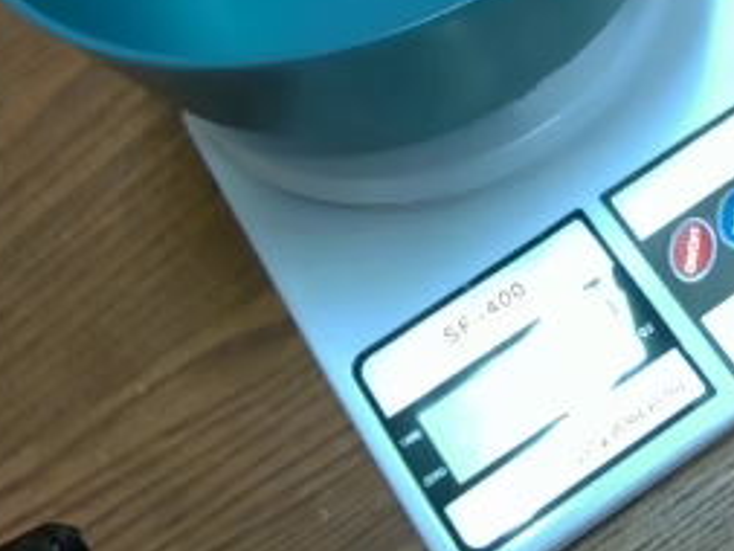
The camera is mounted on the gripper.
Depth of pixel (604, 39) from the viewer in millimeters?

216mm.

What's the distance to pixel (625, 30) from the camera position in millimeters?

221mm.

Is the distance from the camera to pixel (555, 343) greater than the distance to pixel (236, 358)? Reply YES or NO.

NO.

Please determine how far apart pixel (358, 334) and pixel (631, 279) are. Measure in millimeters.

67mm.

please estimate depth for pixel (358, 334)
Measure in millimeters.

235mm.

What distance is pixel (631, 279) from the camera at in millimeters?

219mm.

the camera and pixel (555, 213) more than 600mm apart? Reply YES or NO.

NO.

